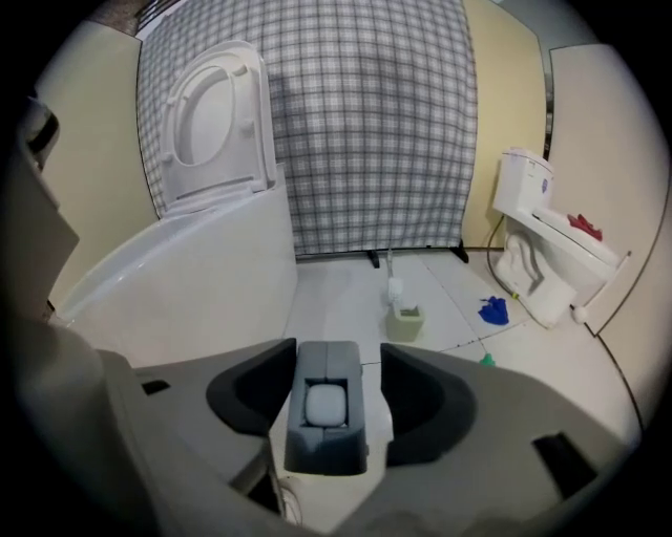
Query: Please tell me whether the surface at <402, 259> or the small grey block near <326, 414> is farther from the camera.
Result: the surface at <402, 259>
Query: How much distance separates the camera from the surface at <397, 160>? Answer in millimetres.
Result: approx. 579 millimetres
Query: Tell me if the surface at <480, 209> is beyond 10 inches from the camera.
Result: yes
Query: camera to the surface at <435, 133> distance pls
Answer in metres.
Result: approx. 0.498 metres
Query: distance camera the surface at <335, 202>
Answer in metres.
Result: approx. 0.681 metres
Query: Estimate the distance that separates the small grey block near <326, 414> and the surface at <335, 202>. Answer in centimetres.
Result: approx. 72.0 centimetres
